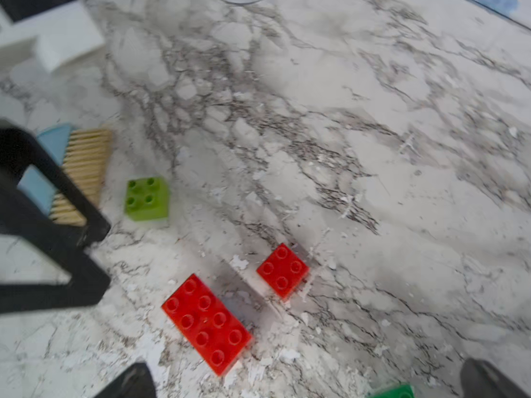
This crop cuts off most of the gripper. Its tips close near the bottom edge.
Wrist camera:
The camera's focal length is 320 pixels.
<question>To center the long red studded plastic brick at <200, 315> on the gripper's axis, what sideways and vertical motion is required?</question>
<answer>7.2 cm to the left; 8.3 cm down</answer>
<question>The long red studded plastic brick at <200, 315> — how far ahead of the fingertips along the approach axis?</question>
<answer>10.7 cm</answer>
